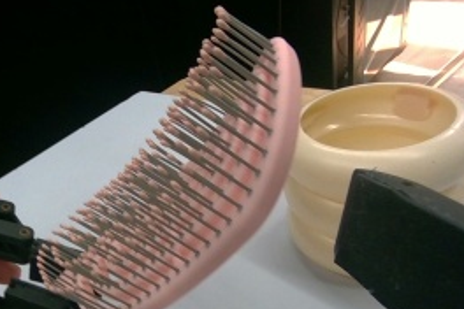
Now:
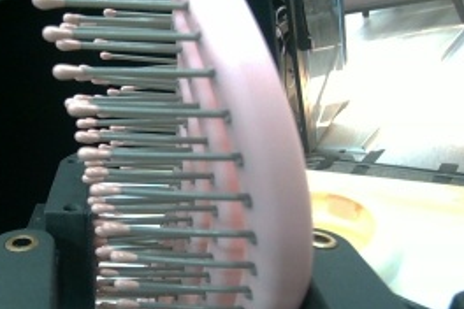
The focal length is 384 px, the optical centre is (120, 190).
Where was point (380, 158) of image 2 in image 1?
hidden
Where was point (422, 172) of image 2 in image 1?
out of view
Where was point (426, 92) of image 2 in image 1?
out of view
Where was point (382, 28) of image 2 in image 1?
out of view
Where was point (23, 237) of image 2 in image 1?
on the gripper
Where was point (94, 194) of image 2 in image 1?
moved
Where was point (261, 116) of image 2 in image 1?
moved
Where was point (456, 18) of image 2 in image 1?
out of view
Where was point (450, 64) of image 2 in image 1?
out of view
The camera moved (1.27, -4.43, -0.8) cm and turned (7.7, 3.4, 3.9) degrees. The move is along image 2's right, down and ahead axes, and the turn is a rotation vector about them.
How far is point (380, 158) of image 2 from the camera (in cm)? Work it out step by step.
In image 1: hidden, so can't triangulate
Estimated depth ≈ 157.9 cm
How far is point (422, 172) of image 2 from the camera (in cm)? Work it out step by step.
In image 1: out of view, so can't triangulate
Estimated depth ≈ 141.5 cm
